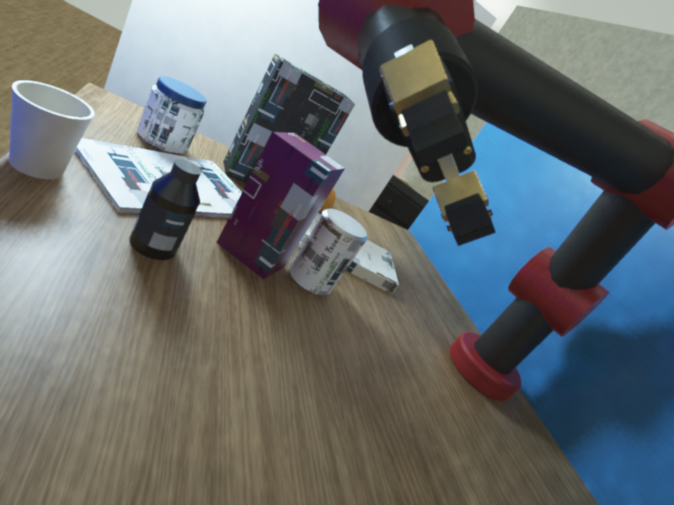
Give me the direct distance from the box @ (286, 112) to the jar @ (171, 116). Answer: 0.195m.
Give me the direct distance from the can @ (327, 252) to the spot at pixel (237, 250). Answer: 0.123m.
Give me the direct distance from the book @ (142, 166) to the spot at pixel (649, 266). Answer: 0.759m.
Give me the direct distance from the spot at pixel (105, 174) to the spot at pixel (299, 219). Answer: 0.267m.
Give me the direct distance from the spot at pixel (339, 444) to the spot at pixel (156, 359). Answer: 0.190m.
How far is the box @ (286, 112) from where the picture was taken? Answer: 0.759m.
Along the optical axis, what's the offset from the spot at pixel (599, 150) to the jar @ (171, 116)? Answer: 0.270m.
